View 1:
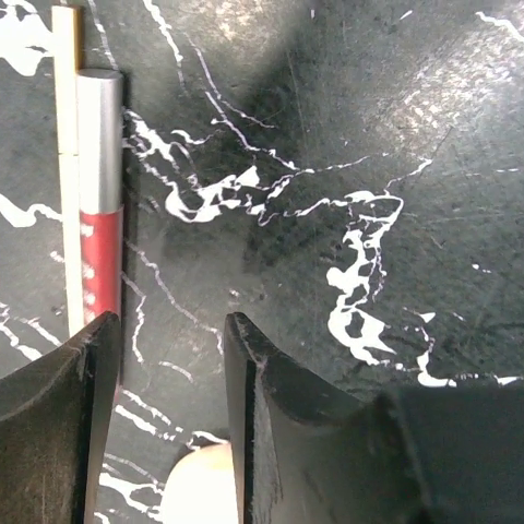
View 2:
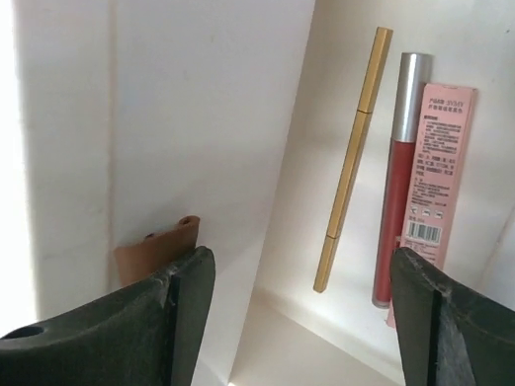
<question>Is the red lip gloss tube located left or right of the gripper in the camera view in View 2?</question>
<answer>Right.</answer>
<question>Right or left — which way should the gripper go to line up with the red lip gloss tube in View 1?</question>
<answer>Left.</answer>
